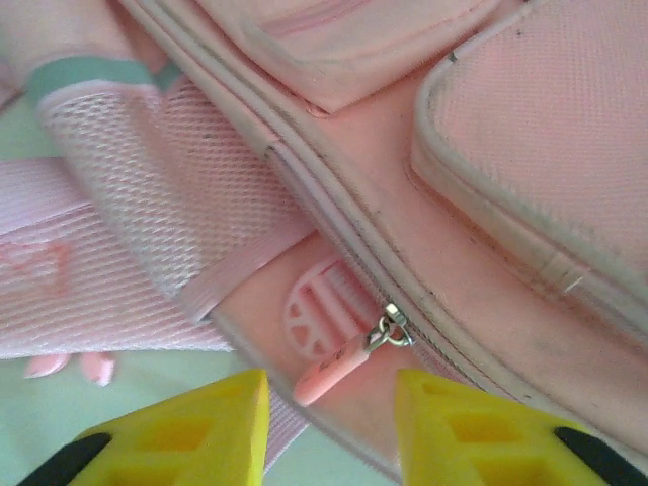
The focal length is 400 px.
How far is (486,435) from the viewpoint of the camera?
0.237ft

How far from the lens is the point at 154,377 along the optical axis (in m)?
0.159

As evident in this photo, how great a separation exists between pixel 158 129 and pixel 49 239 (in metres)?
0.055

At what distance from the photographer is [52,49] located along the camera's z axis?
0.137m

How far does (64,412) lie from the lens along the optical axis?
0.149 metres

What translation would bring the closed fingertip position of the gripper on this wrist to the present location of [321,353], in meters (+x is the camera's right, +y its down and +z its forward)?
(-0.003, 0.003, 0.039)

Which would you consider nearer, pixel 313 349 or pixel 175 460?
pixel 175 460

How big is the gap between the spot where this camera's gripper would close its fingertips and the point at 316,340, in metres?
0.040

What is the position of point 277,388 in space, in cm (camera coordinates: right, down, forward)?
(-1.6, 4.9, 13.2)

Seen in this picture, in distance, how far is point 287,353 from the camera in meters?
0.132

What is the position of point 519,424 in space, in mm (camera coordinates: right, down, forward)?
(32, 31, 66)

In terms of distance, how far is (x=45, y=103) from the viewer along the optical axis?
132 mm

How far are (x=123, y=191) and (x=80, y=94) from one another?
1.45 inches

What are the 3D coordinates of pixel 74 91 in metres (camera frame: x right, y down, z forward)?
(-0.084, -0.050, 0.133)

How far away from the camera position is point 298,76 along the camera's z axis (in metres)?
0.140

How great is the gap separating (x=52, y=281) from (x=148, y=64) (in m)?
0.087

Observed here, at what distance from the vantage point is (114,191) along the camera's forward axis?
13.0cm

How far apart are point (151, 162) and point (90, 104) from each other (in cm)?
2.8

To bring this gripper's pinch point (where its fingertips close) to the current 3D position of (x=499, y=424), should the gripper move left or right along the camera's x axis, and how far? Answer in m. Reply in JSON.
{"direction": "right", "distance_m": 0.029}

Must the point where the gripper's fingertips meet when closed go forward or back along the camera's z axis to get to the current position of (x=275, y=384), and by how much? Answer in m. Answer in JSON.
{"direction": "forward", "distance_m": 0.038}

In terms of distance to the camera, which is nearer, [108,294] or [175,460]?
[175,460]

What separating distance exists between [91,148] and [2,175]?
36 millimetres

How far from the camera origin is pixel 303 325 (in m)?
0.134

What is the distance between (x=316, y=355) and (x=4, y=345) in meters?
0.102

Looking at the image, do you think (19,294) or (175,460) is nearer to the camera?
(175,460)
